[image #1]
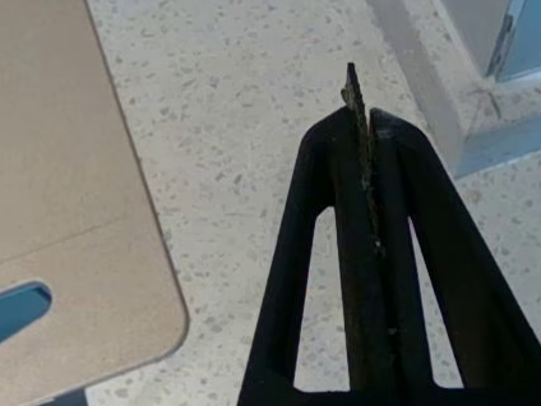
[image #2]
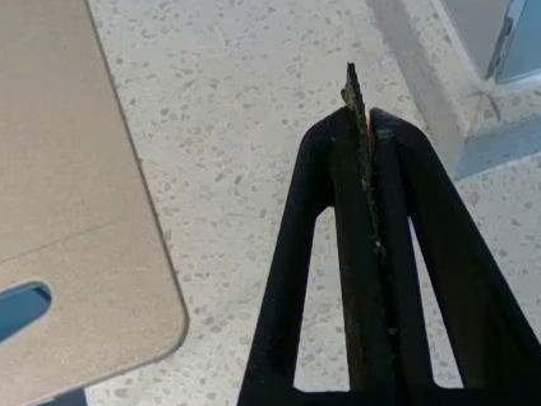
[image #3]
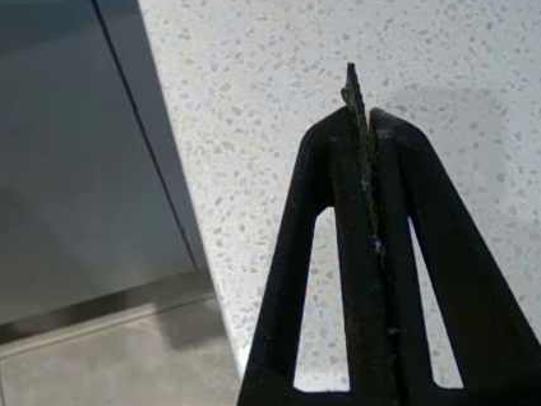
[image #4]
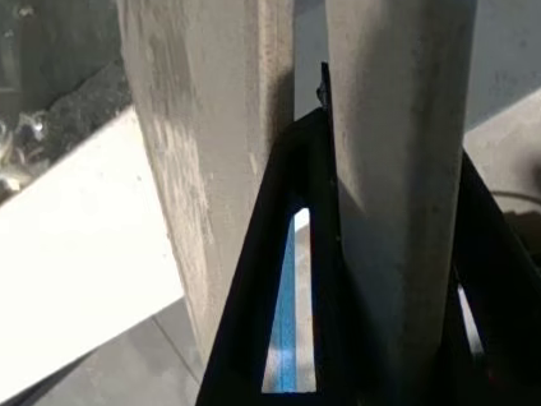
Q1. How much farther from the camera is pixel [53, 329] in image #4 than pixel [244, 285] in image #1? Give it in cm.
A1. 15.3 cm

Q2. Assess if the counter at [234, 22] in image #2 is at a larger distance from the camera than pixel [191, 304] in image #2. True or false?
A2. True

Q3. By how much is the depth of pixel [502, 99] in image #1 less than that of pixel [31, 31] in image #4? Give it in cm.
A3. 42.7 cm

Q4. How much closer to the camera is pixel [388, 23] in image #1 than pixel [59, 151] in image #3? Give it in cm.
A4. 28.3 cm

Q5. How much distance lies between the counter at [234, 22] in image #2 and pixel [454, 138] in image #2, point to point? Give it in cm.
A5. Roughly 12.5 cm

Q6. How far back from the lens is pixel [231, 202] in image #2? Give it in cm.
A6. Roughly 35.8 cm

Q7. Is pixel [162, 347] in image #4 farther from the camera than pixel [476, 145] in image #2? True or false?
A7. True

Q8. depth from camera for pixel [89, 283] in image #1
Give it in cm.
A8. Roughly 34.3 cm

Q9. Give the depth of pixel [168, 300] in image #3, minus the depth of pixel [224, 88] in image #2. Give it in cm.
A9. 85.4 cm

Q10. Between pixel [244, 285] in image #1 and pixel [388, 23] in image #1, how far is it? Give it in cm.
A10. Roughly 13.6 cm

